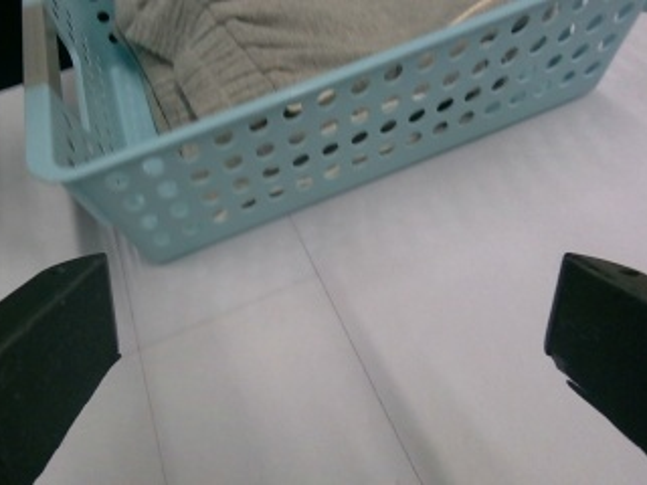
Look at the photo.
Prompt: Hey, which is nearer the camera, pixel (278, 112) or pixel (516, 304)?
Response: Pixel (278, 112).

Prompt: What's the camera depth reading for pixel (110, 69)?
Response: 31.5 cm.

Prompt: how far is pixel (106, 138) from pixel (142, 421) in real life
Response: 15.5 cm.

